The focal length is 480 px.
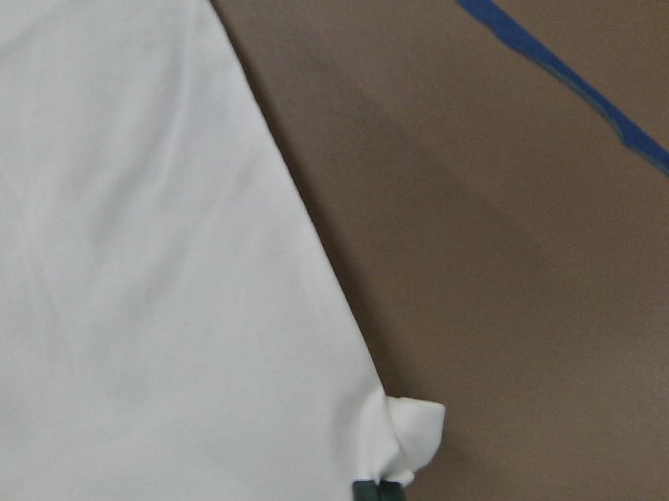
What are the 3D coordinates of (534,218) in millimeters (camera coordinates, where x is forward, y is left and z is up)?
(207, -85, 13)

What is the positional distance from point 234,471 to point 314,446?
0.045 metres

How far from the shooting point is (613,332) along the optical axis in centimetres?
20.5

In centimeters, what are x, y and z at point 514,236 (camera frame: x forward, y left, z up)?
(20.8, -7.7, 0.5)

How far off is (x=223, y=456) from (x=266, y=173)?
5.07 inches

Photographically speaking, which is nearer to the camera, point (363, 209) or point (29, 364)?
point (363, 209)

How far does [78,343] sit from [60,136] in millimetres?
99

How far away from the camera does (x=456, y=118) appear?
209mm

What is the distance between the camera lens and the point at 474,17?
206mm

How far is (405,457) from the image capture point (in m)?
0.158

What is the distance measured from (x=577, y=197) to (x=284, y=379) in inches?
5.76

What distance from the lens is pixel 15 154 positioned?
0.760ft

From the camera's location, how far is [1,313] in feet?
0.776

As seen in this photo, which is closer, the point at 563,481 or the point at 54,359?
the point at 563,481

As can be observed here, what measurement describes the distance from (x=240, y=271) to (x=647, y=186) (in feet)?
0.583

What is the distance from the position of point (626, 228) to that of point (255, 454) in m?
0.186

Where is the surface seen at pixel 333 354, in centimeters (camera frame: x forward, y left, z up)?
(19.6, 0.1, -4.3)

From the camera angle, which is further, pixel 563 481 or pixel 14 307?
pixel 14 307

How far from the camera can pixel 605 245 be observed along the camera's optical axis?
0.670ft

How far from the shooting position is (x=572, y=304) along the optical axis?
0.207m

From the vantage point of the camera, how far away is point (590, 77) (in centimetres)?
20.2
